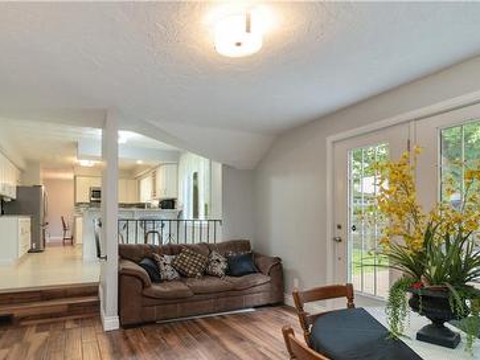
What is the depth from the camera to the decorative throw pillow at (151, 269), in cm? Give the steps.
Opposite edges: (142, 258), (161, 281)
Physical span across the view ≈ 38.0 cm
Apparent span = √((161 - 142)² + (281 - 258)²) = 30 px
Focal length ≈ 300 px
Depth = focal length · physical span / apparent span = 300 · 38.0 / 30 = 380.0 cm
